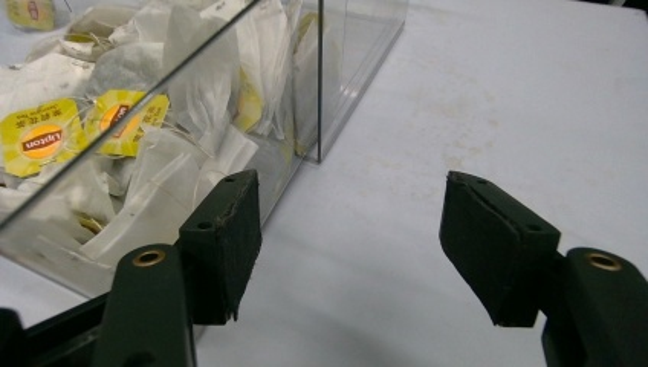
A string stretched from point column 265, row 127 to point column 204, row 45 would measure four centimetres.
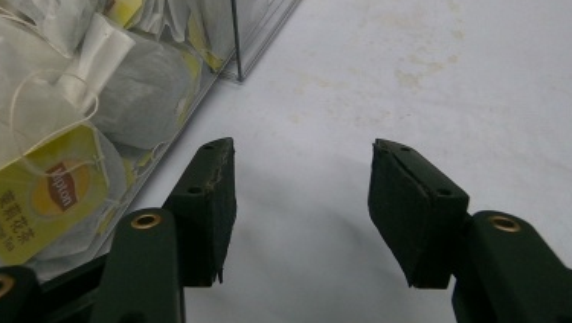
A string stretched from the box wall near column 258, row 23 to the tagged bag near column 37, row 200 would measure fourteen centimetres.
